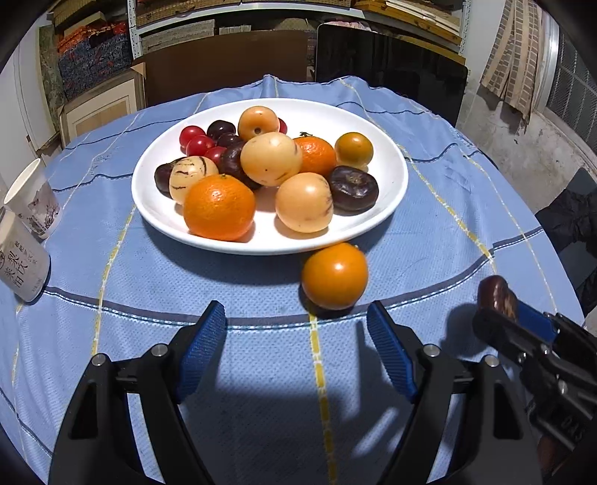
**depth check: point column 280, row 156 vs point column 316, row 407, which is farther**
point column 280, row 156

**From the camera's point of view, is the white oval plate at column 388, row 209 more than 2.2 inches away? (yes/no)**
Yes.

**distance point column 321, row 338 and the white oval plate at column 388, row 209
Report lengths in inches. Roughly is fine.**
4

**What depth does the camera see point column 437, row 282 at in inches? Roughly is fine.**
6

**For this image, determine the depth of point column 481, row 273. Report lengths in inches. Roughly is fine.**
5

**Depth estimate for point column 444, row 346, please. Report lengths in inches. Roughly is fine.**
5

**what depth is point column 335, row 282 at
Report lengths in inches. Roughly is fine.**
5

